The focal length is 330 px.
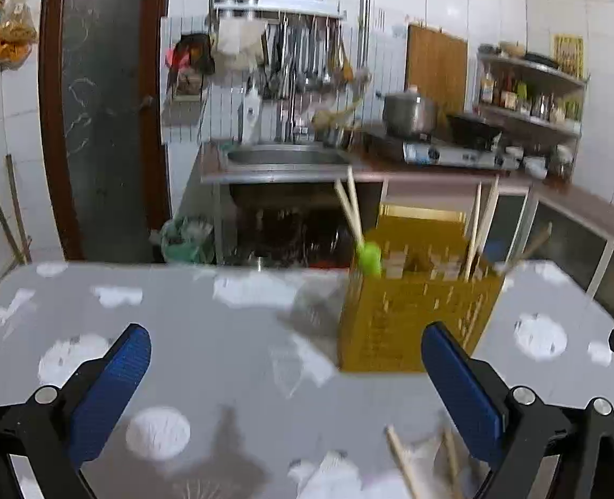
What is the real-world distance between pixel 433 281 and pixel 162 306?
0.324 m

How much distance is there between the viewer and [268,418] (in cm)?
27.7

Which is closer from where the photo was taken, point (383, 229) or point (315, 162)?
point (383, 229)

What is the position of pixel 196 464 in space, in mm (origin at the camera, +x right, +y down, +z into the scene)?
(-89, 182, 223)

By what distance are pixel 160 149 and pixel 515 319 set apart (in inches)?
57.93

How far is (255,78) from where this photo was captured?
1290 millimetres

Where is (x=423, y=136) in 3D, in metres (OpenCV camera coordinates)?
(0.504, -0.474, 1.295)

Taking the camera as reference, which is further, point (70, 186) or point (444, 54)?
point (444, 54)

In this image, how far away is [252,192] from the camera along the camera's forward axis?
108.1cm

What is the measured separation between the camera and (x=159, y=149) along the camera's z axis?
135.3 cm

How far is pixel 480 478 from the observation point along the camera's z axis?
8.45 inches

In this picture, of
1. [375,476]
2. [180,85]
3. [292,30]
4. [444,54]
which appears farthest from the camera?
[444,54]

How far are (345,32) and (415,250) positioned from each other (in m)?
1.409

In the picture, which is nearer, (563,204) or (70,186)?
(563,204)

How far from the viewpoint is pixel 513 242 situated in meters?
1.499

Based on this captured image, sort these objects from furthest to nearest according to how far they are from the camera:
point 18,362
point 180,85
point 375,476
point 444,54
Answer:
1. point 444,54
2. point 180,85
3. point 18,362
4. point 375,476

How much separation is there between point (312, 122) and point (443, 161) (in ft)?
2.031

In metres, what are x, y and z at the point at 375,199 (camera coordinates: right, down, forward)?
(0.247, -0.176, 1.155)

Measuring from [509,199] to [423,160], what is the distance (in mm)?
568

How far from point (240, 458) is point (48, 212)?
5.527ft

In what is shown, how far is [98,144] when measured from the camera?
4.147 ft

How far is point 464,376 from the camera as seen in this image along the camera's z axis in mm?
81

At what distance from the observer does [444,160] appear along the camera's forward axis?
120.2 centimetres
